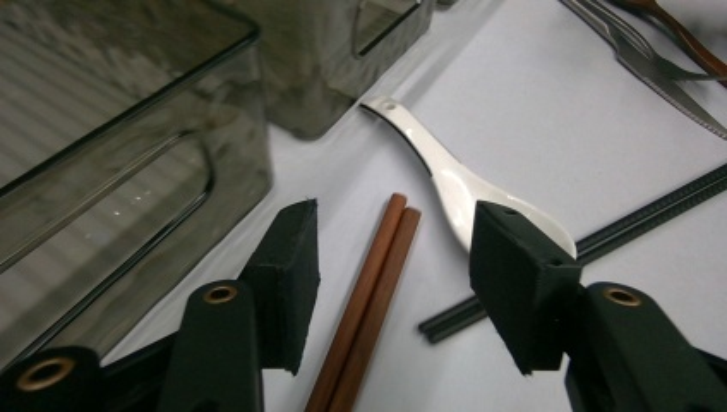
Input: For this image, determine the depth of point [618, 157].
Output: 21.5 centimeters
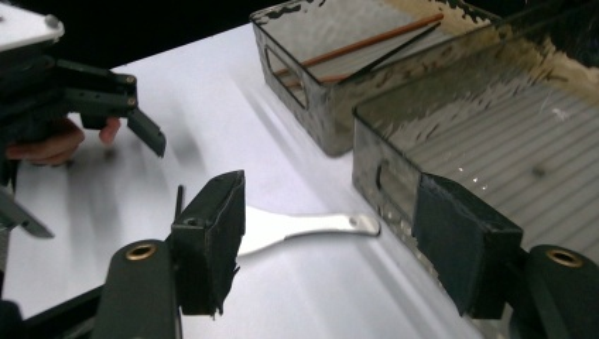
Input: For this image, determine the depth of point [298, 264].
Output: 21.5 centimeters
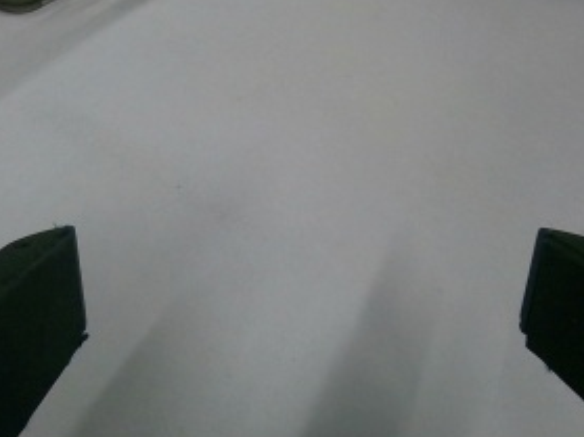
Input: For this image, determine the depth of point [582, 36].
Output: 28.0 centimeters
